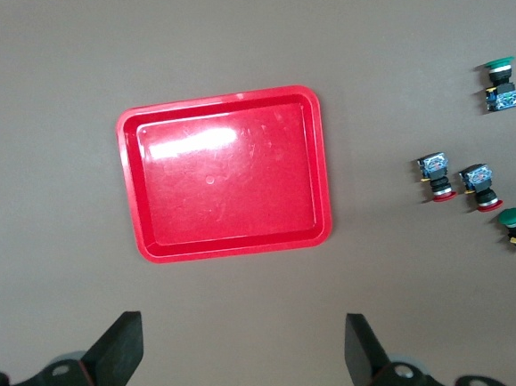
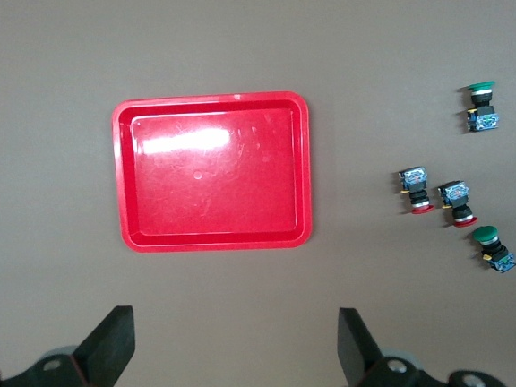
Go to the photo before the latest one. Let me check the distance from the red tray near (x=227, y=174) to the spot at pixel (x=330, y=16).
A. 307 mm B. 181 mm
A
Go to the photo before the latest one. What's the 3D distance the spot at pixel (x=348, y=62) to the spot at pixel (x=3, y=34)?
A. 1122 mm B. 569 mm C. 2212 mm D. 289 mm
B
